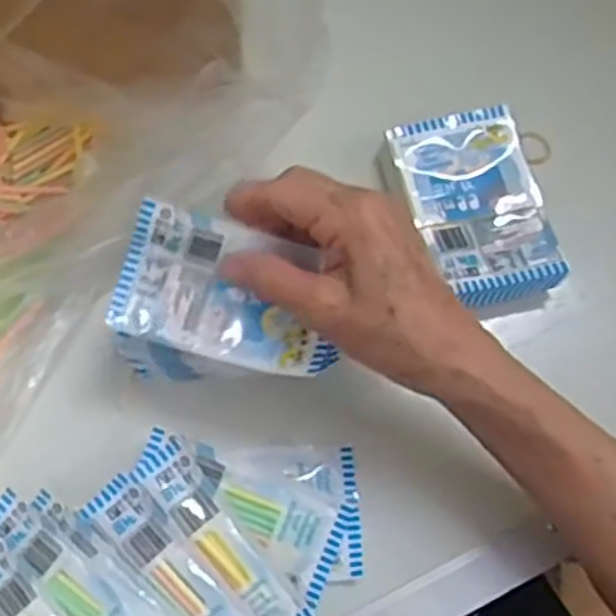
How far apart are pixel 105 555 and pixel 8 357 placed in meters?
0.116

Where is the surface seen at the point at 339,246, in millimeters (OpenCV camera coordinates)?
(12, -26, 366)

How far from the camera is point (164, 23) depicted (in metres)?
0.397

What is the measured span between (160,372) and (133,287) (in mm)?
62

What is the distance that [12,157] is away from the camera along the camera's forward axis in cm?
47.9

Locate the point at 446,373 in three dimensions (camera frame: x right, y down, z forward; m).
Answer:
(0.056, 0.027, 0.366)

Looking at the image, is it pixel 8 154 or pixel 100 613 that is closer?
pixel 100 613

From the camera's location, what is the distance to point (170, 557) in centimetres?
40.9

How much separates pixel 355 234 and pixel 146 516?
6.63 inches

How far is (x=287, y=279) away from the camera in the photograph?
1.247 feet

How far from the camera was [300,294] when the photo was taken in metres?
0.377

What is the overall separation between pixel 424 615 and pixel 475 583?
0.028 m

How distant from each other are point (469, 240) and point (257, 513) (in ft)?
0.585

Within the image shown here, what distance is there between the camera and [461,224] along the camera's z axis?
18.51 inches

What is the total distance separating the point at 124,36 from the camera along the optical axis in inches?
16.21

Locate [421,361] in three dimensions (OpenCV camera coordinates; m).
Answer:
(0.046, 0.022, 0.365)

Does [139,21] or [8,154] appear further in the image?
[8,154]

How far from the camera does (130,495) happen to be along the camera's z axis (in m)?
0.413

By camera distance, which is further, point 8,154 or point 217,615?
point 8,154

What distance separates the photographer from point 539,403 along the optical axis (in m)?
0.373

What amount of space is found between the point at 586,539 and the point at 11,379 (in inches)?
11.22
